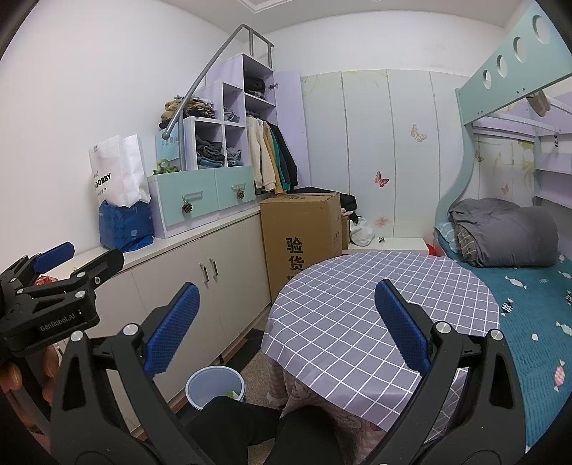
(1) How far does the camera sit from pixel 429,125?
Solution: It's roughly 137.8 cm from the lens.
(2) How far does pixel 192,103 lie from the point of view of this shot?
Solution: Roughly 101.3 cm from the viewpoint.
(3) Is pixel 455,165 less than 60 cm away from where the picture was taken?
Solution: No
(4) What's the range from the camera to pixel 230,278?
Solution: About 114.5 cm.
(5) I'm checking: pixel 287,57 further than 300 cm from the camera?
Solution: No
